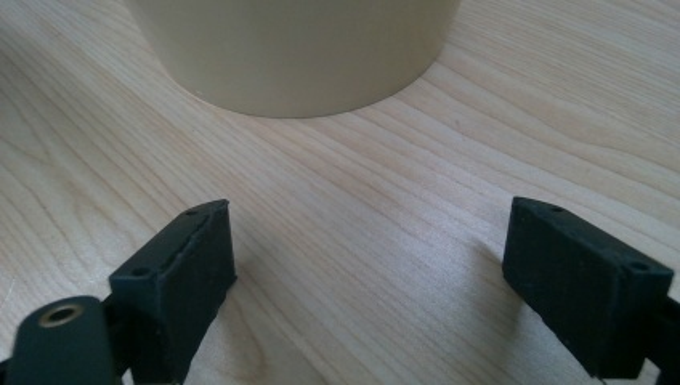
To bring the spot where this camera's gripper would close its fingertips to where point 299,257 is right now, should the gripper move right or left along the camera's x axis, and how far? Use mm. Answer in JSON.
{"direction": "left", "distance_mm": 21}

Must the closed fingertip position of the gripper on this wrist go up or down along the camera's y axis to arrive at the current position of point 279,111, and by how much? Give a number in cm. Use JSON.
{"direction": "up", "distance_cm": 3.6}

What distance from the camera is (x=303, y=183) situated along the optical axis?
0.384ft

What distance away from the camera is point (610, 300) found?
62 mm

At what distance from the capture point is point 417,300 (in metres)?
0.10

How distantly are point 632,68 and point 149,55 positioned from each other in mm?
203

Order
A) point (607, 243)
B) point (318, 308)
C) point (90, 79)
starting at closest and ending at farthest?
point (607, 243)
point (318, 308)
point (90, 79)

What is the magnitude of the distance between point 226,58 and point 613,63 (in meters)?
0.16

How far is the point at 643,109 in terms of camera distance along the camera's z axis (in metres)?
0.13

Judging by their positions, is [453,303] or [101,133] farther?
[101,133]

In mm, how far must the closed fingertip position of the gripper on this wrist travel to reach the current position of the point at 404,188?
16

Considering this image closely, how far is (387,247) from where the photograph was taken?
0.11 metres

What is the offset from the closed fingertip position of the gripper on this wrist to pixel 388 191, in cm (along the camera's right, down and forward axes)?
(0.8, -0.7, 0.4)

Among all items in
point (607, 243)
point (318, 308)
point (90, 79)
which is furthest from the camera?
point (90, 79)

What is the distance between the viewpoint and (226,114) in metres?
0.13

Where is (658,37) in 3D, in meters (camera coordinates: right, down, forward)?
(0.142, -0.069, 0.154)

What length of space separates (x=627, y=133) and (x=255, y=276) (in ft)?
0.47

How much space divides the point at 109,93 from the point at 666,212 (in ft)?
0.67

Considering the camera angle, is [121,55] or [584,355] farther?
[121,55]

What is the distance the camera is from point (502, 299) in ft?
0.33

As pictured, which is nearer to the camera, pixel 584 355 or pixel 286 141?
pixel 584 355

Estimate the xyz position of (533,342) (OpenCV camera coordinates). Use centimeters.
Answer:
(5.2, 4.1, 9.4)

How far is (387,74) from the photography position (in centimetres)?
12.5

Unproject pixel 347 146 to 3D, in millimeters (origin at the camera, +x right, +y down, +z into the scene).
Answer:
(3, -16, 125)

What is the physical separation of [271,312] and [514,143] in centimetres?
10.1

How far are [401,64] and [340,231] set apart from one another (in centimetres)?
6.5

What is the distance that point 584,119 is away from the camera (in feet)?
0.43
